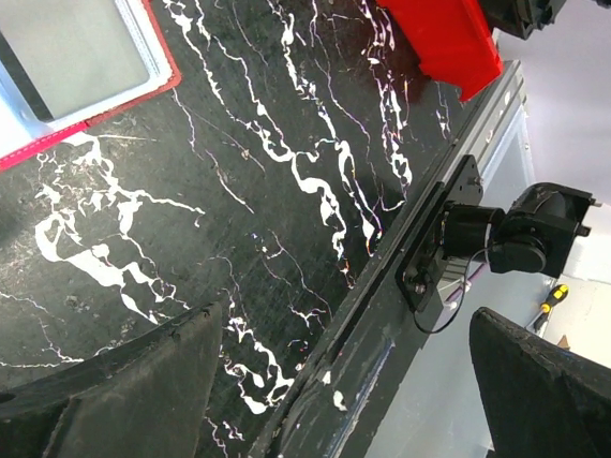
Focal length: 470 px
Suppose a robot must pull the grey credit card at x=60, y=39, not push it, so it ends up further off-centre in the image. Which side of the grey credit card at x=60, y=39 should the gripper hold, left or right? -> Left.
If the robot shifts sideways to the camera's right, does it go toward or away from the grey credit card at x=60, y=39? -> Away from.
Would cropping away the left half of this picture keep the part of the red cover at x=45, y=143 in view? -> No.
